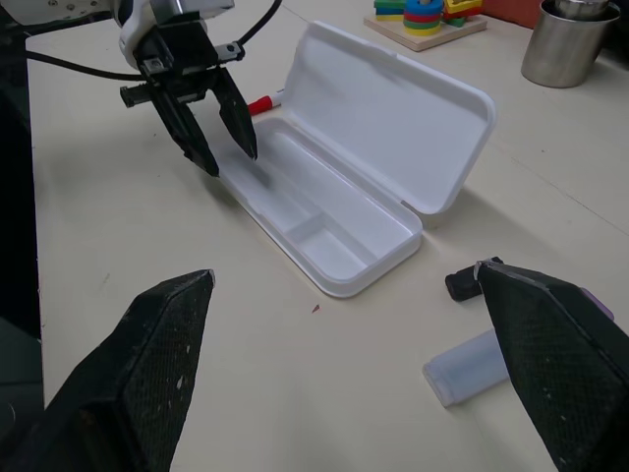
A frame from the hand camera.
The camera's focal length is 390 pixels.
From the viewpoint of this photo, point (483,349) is 9 in away.
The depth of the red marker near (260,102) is 16 in.
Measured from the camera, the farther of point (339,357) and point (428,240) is point (428,240).
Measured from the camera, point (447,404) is 8 in away.
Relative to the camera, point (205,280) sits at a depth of 4 in.
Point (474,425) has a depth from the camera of 8 in.
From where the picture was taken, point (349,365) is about 9 in away.
